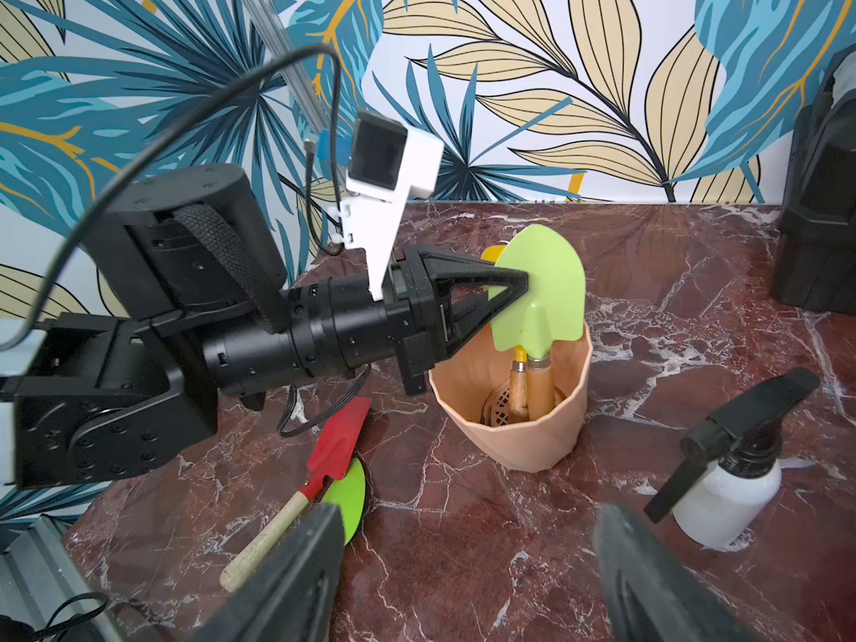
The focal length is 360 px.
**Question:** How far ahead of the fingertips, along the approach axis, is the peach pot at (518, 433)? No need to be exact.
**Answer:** Looks like 14 cm.

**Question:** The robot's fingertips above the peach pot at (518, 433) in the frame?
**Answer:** No.

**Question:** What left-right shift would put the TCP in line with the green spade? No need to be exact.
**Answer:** 6 cm right, roughly.

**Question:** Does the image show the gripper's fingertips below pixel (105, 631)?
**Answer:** No.

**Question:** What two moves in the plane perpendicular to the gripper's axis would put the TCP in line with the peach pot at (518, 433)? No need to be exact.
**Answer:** Move the gripper 4 cm right and 10 cm down.

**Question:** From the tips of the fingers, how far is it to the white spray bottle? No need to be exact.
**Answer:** Distance is 20 cm.

